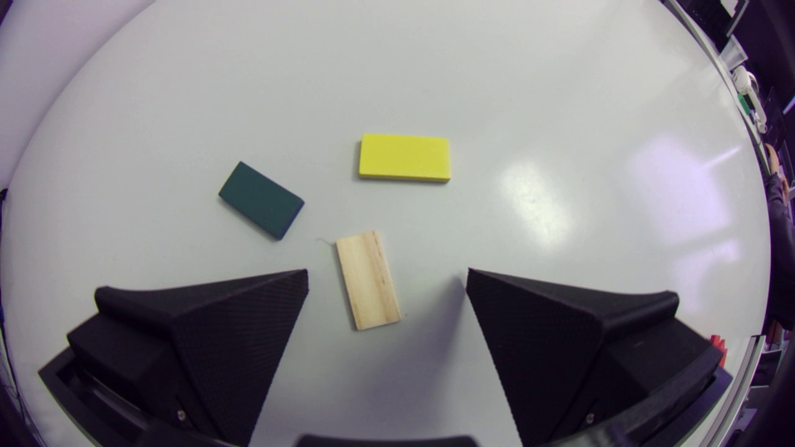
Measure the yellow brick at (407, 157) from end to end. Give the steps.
True size ~ 4.1 cm
Edges: (360, 155), (449, 160)
Apparent size = sqrt((449 - 360)**2 + (160 - 155)**2) = 89 px
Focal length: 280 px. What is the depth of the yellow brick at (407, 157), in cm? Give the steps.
Depth = focal length * true size / apparent size = 280 * 4.1 / 89 = 12.9 cm
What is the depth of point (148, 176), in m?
0.133
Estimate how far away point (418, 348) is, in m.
0.109
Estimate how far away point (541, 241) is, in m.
0.123
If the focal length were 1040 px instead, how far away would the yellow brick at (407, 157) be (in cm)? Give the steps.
Depth = focal length * true size / apparent size = 1040 * 4.1 / 89 = 47.9 cm
